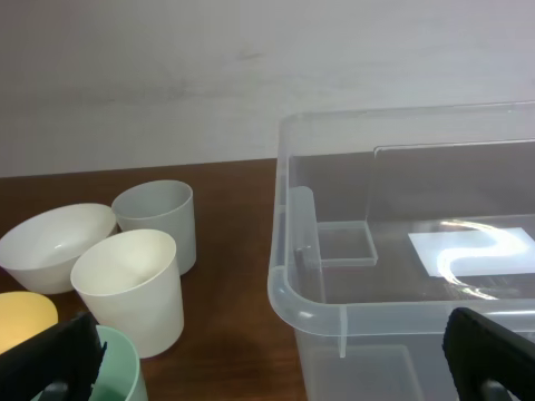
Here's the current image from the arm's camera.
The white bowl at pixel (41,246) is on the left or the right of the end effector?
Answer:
Left
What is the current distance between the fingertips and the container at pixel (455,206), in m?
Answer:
About 0.369m
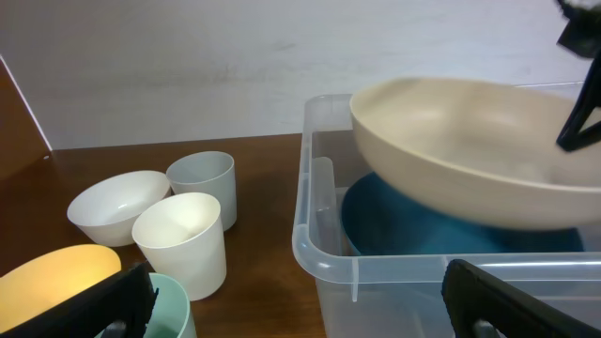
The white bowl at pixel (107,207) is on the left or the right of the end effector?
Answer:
Left
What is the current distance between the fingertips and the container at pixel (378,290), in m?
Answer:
About 0.046m
